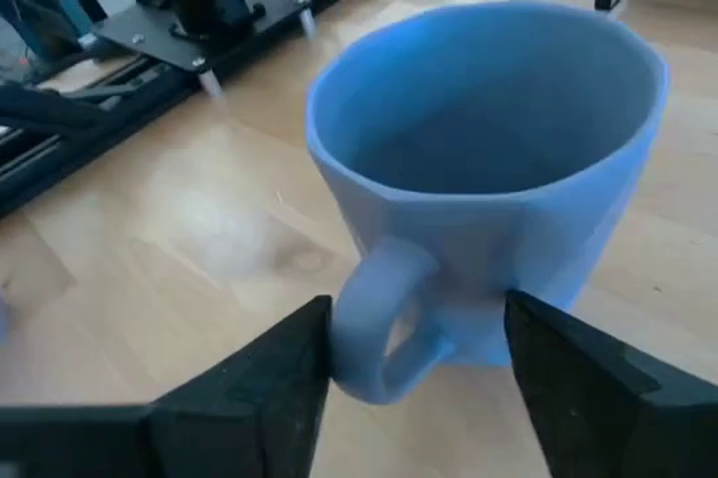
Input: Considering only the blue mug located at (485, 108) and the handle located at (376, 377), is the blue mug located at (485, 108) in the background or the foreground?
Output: The background.
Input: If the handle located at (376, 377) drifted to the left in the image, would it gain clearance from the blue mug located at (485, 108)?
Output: Yes.
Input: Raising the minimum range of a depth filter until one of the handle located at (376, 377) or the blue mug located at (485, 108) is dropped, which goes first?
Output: The handle.
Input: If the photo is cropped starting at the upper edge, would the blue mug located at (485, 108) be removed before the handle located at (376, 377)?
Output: Yes.
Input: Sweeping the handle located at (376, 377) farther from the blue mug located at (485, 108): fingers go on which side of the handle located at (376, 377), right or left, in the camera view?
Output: Right.
